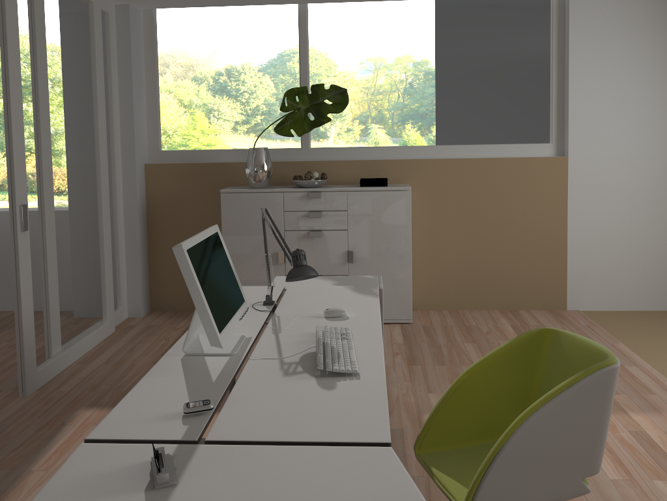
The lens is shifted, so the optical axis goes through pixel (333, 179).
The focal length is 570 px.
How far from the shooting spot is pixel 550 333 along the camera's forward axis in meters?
1.96

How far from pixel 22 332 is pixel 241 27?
9.63 ft

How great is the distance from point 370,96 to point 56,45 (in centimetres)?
245

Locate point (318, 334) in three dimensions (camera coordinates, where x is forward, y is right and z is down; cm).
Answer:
(218, -6, 59)

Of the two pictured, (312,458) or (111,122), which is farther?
(111,122)

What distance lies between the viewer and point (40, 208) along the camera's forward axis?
11.7 ft

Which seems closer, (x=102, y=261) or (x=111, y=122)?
(x=102, y=261)

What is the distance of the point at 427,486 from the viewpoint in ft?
7.93

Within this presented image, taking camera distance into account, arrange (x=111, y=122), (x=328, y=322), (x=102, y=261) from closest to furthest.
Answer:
1. (x=328, y=322)
2. (x=102, y=261)
3. (x=111, y=122)

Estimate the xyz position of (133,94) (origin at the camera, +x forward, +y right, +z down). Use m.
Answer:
(4.78, -1.67, -0.71)

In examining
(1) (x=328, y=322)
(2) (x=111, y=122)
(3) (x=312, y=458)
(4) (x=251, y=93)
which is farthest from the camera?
(4) (x=251, y=93)

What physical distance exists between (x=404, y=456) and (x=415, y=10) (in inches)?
140

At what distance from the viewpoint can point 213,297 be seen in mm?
2037

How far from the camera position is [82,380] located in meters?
3.59

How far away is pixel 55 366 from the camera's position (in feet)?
12.0

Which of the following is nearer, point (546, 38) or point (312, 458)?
point (312, 458)

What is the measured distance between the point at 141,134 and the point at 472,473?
402 cm

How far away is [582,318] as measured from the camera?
465 cm

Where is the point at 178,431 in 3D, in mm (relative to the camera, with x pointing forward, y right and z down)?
(1530, -415, 672)

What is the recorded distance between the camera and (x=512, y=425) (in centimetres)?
159

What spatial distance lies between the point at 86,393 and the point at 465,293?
3.02 metres

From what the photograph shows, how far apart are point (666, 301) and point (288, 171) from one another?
337 centimetres

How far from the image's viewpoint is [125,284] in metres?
4.86
